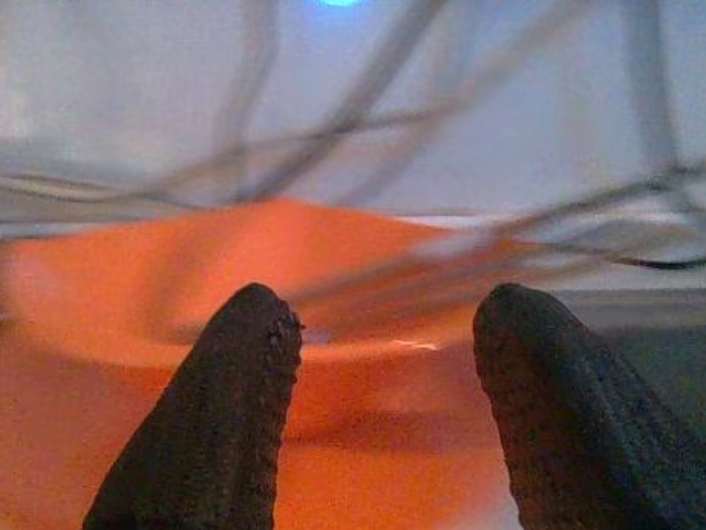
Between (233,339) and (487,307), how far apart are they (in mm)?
42

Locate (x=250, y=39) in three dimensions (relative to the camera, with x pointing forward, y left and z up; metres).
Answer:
(0.372, 0.062, 0.135)

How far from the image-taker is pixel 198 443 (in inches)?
2.56

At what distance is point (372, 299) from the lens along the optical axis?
0.849 ft

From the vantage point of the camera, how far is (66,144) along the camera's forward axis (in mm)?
377

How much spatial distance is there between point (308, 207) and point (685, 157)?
288mm

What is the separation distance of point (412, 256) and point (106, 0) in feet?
0.796

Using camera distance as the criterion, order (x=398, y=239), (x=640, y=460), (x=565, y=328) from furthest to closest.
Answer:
(x=398, y=239), (x=565, y=328), (x=640, y=460)

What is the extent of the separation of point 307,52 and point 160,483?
0.349 meters

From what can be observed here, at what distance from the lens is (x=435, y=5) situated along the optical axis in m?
0.373

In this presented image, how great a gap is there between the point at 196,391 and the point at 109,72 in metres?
0.348

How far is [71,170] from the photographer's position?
382mm

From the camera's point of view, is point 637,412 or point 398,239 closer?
point 637,412

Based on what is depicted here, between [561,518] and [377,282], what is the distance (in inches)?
7.61

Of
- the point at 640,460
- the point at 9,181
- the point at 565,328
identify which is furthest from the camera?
the point at 9,181

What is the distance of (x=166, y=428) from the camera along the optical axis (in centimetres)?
6.8

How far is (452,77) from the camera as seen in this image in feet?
1.267

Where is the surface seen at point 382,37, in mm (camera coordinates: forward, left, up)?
(375, -17, 136)

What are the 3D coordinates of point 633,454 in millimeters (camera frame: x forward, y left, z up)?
(62, -28, -19)

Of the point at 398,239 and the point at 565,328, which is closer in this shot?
the point at 565,328

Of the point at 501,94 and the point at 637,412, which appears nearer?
the point at 637,412

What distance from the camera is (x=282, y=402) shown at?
0.307ft

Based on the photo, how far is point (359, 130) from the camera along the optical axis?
385 mm
